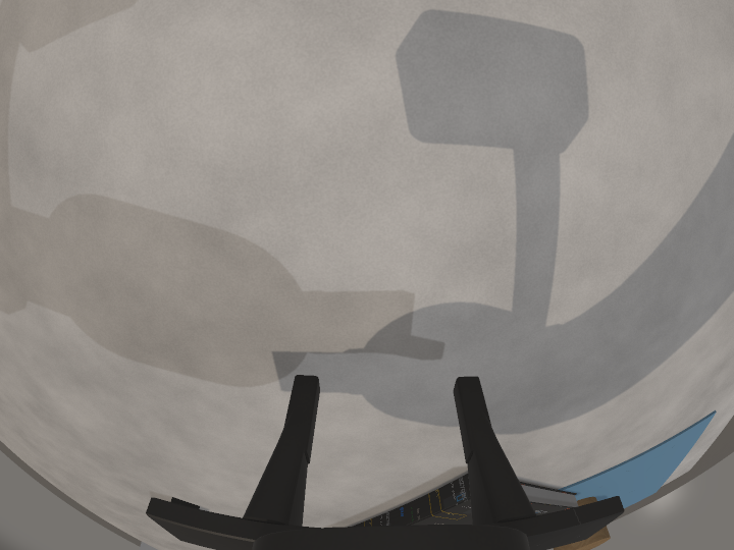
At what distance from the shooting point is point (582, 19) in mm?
70

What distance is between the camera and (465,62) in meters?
0.079

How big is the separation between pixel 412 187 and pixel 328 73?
0.129 ft

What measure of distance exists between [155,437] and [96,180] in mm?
157

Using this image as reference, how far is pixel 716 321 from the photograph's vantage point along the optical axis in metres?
0.136

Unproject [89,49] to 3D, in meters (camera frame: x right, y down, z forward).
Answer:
(-0.084, -0.069, 0.069)

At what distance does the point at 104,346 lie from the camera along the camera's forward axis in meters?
0.132

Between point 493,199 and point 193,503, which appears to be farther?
point 193,503

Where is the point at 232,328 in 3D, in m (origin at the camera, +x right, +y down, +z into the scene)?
(-0.050, 0.020, 0.125)

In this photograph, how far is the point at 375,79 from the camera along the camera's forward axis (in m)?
0.082

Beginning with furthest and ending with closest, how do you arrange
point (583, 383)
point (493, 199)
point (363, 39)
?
point (583, 383) → point (493, 199) → point (363, 39)

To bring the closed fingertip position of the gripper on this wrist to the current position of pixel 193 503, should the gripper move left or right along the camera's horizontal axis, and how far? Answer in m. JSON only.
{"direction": "left", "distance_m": 0.154}

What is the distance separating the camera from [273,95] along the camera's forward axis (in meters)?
0.083

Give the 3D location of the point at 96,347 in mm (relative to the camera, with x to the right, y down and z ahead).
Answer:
(-129, 35, 133)

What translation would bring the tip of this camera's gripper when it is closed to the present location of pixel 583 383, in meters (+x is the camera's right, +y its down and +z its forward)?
(0.102, 0.015, 0.028)

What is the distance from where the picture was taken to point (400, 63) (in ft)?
0.262

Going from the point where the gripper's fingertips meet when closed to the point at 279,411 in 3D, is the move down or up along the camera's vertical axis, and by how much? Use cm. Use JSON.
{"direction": "down", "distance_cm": 2.4}

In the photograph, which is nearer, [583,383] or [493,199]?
[493,199]

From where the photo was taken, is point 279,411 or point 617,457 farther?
point 617,457

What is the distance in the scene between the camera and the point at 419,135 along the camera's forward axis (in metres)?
0.091

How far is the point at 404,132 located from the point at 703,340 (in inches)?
8.51

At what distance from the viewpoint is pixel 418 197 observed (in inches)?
3.94

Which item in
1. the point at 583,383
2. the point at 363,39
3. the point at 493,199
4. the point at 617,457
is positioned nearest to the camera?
the point at 363,39

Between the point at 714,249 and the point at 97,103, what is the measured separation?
0.252 metres

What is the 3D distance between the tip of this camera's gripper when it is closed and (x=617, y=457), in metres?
0.243

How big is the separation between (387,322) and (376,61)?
0.277 ft

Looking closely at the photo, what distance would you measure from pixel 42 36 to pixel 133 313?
0.367 ft
